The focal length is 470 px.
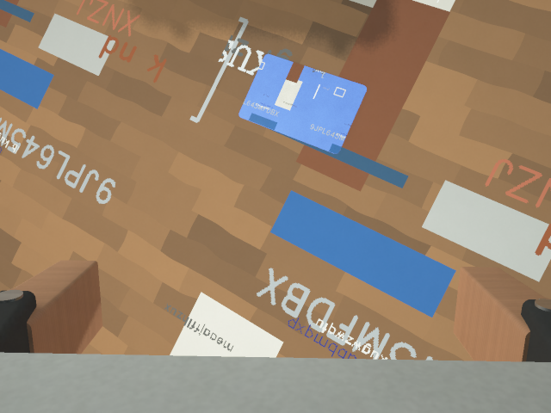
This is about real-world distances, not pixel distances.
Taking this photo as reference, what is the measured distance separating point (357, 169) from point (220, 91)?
128 millimetres

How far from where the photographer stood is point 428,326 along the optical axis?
31.0 centimetres

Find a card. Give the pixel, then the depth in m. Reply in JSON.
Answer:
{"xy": [302, 102], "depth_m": 0.355}

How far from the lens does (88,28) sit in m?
0.425

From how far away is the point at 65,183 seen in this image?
16.15 inches

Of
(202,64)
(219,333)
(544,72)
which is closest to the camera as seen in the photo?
(544,72)

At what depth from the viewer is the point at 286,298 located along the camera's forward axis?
1.115 ft

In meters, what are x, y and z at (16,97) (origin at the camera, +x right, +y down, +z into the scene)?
(-0.240, -0.101, 0.439)

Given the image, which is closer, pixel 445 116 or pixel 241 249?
pixel 445 116

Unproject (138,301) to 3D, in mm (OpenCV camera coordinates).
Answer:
(-108, 75, 375)

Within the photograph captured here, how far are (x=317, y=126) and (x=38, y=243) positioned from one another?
0.854 feet

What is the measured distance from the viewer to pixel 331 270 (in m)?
0.333

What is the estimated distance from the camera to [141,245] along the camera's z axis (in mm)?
380

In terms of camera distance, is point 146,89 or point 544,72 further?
point 146,89

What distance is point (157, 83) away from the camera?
1.299 feet

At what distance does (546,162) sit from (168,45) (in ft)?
0.981

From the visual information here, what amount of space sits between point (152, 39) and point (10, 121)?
158 mm

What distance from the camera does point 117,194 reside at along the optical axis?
1.290ft
